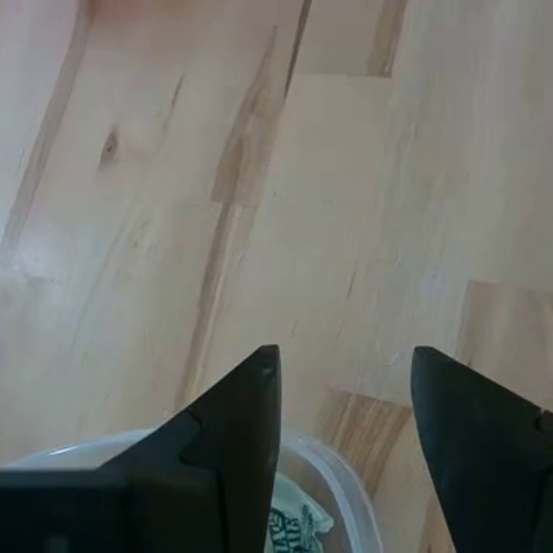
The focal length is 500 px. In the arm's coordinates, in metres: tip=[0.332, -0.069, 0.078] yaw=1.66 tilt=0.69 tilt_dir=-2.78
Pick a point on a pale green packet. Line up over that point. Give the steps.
Pale green packet: pixel (300, 521)
Where the gripper would land: (376, 395)
Gap right in the image ≈ -0.027 m
Gap up in the image ≈ -0.041 m
Image right, in the arm's axes = (cos(yaw), sin(yaw)) = (cos(1.66), sin(1.66)) = (-0.089, 0.996)
Image up, in the arm's axes = (-sin(yaw), cos(yaw)) = (-0.996, -0.089)
Move = gap right * image right + gap up * image up = -0.027 * (-0.089, 0.996) + (-0.041) * (-0.996, -0.089) = (0.043, -0.023) m
Goal = tip + move = (0.332, -0.069) + (0.043, -0.023) = (0.375, -0.092) m
Distance to move = sqrt(0.043^2 + (-0.023)^2) = 0.049 m
Lined up before moving (within 0.02 m)? 0.049 >= 0.02, so no
